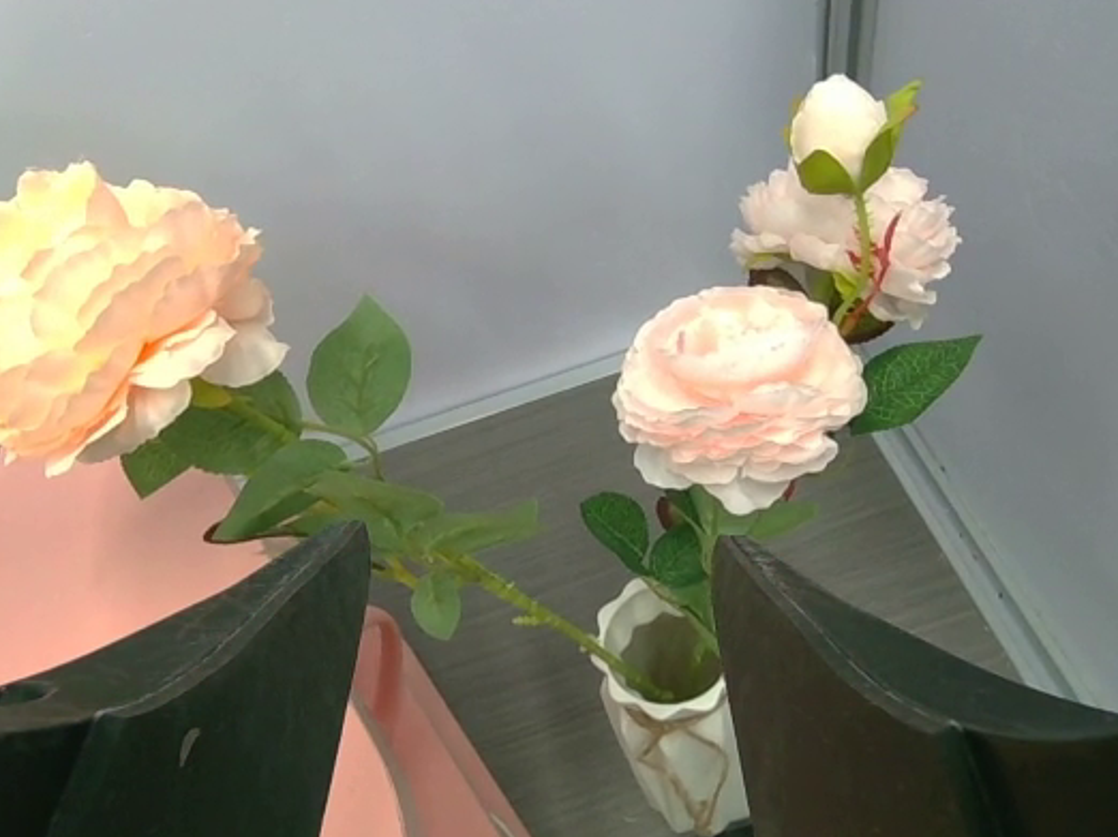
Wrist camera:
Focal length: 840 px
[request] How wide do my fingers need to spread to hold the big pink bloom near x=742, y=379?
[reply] I'd put it at 3.1 inches.
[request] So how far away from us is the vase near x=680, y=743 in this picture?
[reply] Maybe 15.3 inches.
